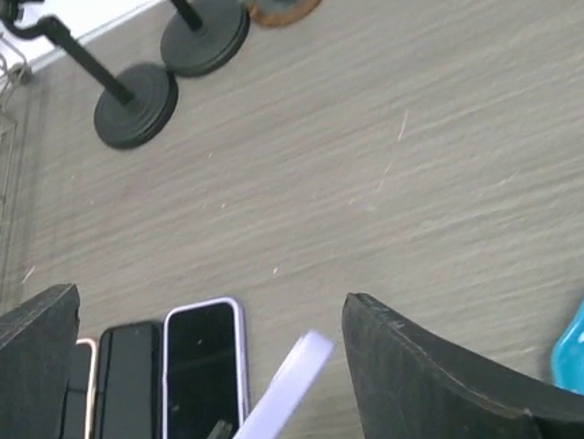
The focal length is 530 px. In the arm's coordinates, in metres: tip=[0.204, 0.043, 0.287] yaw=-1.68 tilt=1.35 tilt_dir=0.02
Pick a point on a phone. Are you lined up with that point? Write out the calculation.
Phone: pixel (205, 390)
Where the gripper would land if lowered straight down: (298, 354)
Offset right in the image: about -0.155 m
Offset up in the image: about 0.026 m, after correcting for the viewing angle (in raw pixels, the point is below the landing spot)
Image right, in the arm's axes = (cos(yaw), sin(yaw)) = (cos(-1.68), sin(-1.68)) = (-0.109, -0.994)
Image up, in the arm's axes = (-sin(yaw), cos(yaw)) = (0.994, -0.109)
Move = offset right * image right + offset up * image up = -0.155 * (-0.109, -0.994) + 0.026 * (0.994, -0.109) = (0.043, 0.151) m
Target = tip + move = (0.204, 0.043) + (0.043, 0.151) = (0.247, 0.194) m
Distance to move = sqrt(0.043^2 + 0.151^2) = 0.157 m
Lined up (within 0.02 m)? 0.157 >= 0.02, so no
